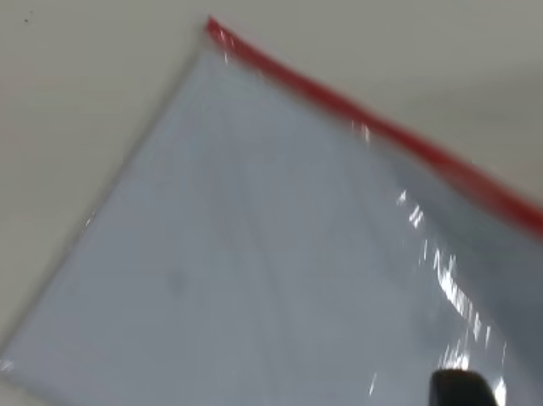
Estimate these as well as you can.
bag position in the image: column 298, row 297
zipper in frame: 1.
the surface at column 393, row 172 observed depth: 47.2 cm.
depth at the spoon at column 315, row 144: No spoon in this image.
